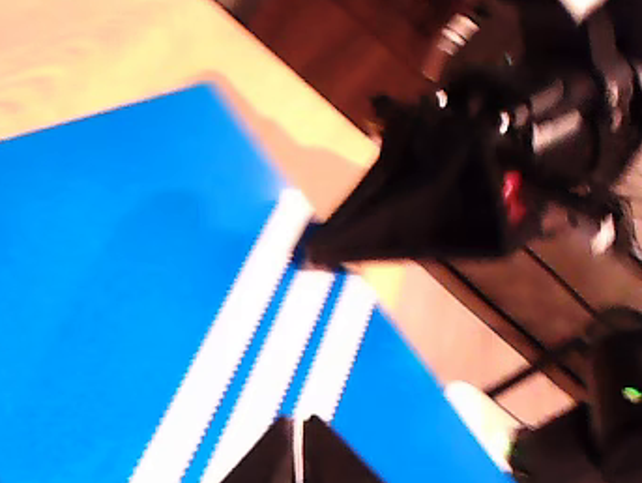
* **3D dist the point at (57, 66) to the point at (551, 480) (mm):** 434
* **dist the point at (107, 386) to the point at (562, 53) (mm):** 238
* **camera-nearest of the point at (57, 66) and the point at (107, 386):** point at (107, 386)
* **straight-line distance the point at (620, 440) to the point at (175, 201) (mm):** 329
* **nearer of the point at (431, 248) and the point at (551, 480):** point at (431, 248)
